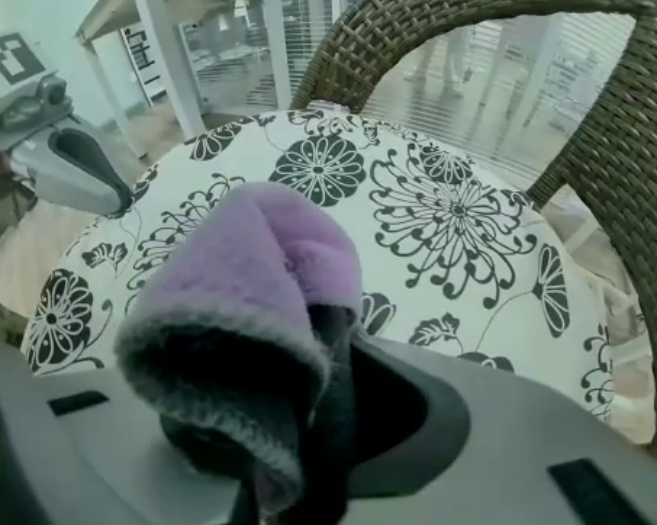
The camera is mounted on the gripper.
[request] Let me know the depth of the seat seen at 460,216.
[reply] 161 mm
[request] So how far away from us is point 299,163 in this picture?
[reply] 180 mm
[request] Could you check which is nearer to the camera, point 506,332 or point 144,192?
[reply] point 506,332
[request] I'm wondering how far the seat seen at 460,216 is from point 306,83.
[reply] 207 mm
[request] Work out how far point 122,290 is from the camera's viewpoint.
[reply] 109 mm
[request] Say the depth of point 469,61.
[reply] 522 mm
